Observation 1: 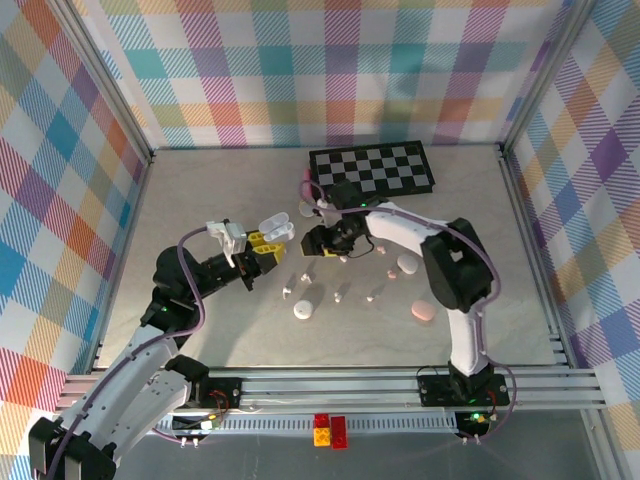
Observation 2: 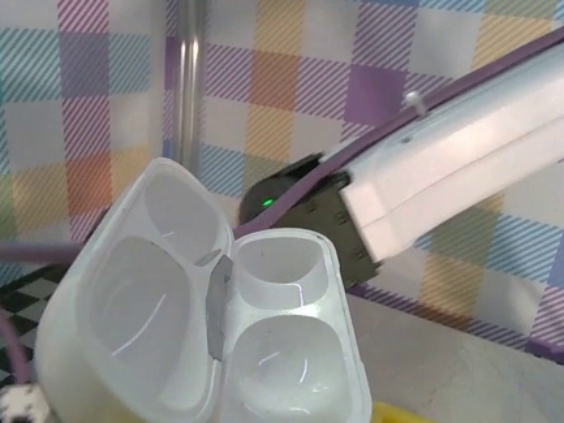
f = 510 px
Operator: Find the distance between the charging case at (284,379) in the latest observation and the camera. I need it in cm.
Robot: 6.5 centimeters
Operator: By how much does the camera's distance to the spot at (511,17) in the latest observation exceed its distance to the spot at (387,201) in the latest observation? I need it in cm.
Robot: 42.7 centimeters
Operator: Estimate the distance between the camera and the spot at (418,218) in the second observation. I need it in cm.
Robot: 26.0 centimeters
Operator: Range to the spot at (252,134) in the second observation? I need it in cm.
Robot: 91.0 centimeters
